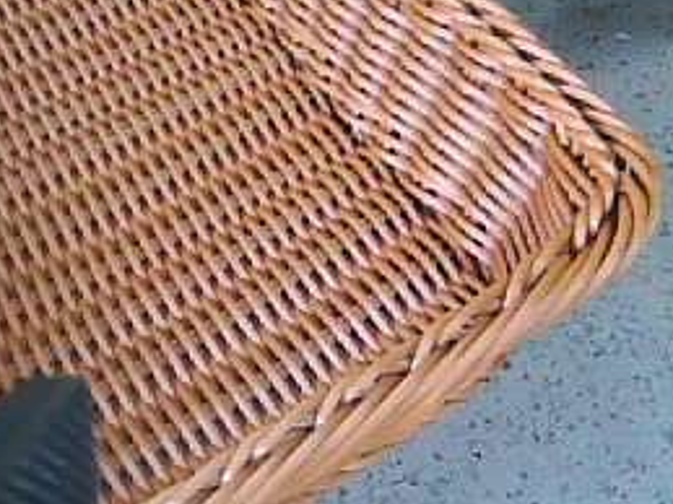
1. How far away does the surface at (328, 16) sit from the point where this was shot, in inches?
15.1 in
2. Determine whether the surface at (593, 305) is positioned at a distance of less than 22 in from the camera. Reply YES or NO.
YES
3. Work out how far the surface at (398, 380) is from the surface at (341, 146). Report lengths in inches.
4.9 in
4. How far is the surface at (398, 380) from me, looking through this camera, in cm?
26.8 cm
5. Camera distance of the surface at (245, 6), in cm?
42.4 cm
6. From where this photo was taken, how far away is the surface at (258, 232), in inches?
14.3 in
